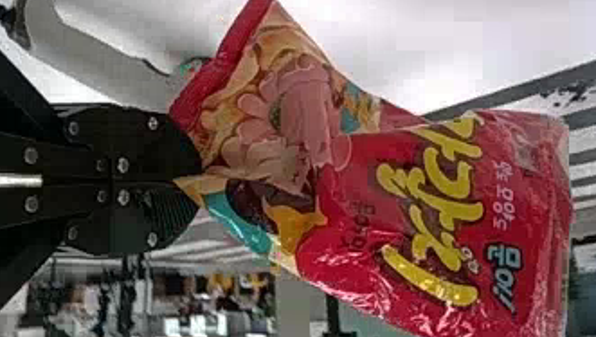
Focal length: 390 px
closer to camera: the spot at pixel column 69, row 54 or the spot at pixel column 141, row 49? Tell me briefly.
The spot at pixel column 69, row 54 is closer.
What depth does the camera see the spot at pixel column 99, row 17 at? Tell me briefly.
Maybe 0.334 m.
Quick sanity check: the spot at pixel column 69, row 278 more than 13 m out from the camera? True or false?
false
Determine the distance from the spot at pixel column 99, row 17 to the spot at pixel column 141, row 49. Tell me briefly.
Approximately 0.048 m.
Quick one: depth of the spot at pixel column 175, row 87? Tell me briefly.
0.367 m from the camera.
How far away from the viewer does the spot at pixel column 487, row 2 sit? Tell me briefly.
About 0.323 m from the camera.
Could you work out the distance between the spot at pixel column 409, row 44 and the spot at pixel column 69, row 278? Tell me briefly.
Close to 9.837 m.
